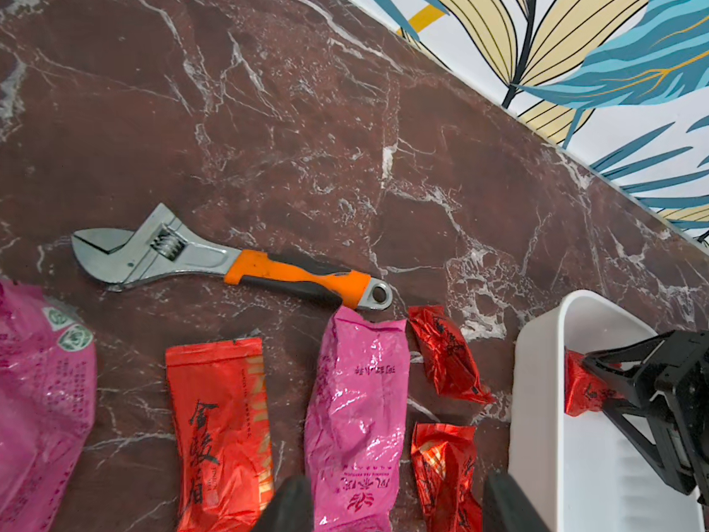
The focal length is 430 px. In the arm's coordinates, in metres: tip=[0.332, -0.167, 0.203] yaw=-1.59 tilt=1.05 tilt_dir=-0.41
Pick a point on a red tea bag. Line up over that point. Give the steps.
Red tea bag: at (445, 453)
Spot straight below the gripper: (214, 482)
Gap right in the image ≈ 0.150 m
Gap up in the image ≈ 0.016 m
Image right, in the arm's axes = (cos(yaw), sin(yaw)) = (cos(-1.59), sin(-1.59)) = (-0.019, -1.000)
Image up, in the arm's axes = (-sin(yaw), cos(yaw)) = (1.000, -0.019)
Move = gap right × image right + gap up × image up = 0.150 × (-0.019, -1.000) + 0.016 × (1.000, -0.019) = (0.013, -0.150) m
New position = tip + move = (0.332, -0.167) + (0.013, -0.150) = (0.345, -0.317) m
Length of the move = √(0.013² + (-0.150)²) = 0.151 m
Lined up to begin with (within 0.02 m)? 0.151 ≥ 0.02, so no
